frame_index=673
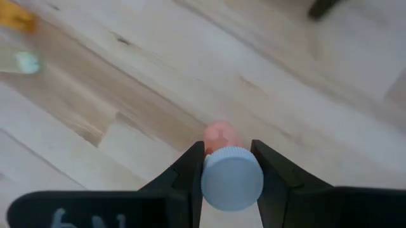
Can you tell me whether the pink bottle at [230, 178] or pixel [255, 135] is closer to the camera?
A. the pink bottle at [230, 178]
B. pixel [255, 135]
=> A. the pink bottle at [230, 178]
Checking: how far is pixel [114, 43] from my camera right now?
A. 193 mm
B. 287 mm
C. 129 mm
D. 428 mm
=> A. 193 mm
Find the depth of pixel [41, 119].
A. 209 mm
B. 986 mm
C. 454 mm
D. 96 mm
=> A. 209 mm
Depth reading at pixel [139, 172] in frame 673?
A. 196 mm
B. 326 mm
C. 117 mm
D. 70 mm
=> A. 196 mm
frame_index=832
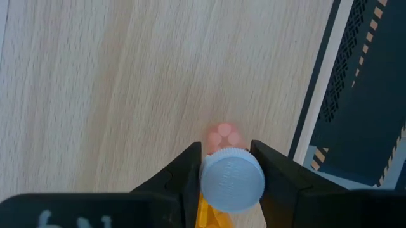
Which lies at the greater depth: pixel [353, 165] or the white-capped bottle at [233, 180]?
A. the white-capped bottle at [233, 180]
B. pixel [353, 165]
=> B. pixel [353, 165]
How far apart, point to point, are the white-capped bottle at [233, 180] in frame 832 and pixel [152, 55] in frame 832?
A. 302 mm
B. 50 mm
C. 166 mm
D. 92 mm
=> D. 92 mm
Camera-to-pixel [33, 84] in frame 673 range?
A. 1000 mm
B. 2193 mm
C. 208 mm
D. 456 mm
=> C. 208 mm
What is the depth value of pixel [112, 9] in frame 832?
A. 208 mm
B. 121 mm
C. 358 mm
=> B. 121 mm
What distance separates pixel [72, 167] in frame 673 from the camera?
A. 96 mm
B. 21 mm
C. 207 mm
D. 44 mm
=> C. 207 mm
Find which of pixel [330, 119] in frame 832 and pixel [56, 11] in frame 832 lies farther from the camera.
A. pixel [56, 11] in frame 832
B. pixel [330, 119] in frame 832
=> B. pixel [330, 119] in frame 832
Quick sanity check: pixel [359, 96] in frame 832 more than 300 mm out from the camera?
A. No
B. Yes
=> B. Yes
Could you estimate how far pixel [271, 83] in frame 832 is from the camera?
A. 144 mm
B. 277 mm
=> A. 144 mm
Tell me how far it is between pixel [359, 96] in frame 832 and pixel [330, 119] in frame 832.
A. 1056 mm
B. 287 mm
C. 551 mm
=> B. 287 mm
